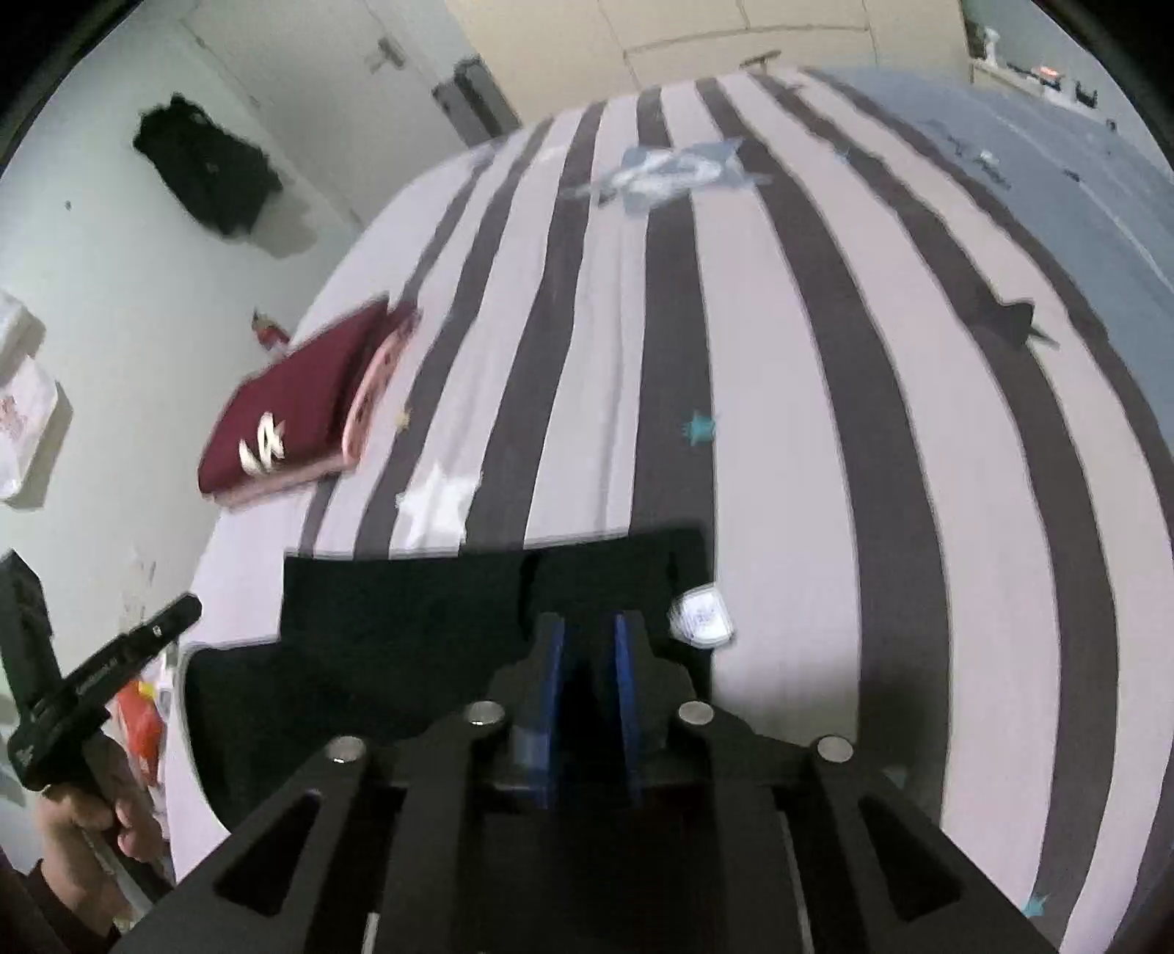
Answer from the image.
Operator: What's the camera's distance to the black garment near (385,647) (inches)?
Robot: 9.5in
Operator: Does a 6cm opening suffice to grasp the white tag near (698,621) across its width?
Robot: yes
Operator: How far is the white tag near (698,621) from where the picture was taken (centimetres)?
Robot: 19.4cm
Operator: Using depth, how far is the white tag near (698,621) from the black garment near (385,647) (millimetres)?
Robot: 179mm
